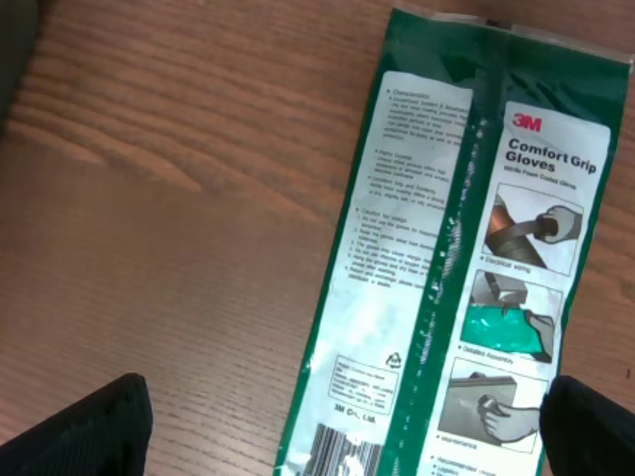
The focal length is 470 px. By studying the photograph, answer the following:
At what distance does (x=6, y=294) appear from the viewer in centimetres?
28.5

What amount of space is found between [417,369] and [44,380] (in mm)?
213

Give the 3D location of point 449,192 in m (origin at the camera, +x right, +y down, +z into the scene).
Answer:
(0.070, -0.024, 0.248)

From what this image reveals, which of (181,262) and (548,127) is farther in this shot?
(181,262)

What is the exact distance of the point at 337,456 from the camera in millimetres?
246

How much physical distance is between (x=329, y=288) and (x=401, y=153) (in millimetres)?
83

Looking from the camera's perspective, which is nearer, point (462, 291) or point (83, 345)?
point (462, 291)

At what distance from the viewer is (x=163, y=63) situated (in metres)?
0.285

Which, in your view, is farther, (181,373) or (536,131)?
(181,373)

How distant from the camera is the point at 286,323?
0.267 meters

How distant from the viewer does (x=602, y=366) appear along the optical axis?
9.78 inches

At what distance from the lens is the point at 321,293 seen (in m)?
0.260

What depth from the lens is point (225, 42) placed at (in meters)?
0.282

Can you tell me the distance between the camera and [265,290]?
10.63 inches

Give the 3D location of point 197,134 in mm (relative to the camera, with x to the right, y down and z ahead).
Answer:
(-70, -60, 280)

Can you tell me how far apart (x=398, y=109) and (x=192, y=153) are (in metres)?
0.121

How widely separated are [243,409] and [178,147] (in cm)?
15.5

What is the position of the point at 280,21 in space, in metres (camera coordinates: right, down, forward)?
(-0.022, -0.128, 0.280)

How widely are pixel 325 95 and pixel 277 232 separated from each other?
84mm

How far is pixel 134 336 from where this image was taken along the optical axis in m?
0.276

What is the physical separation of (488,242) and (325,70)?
0.442 feet
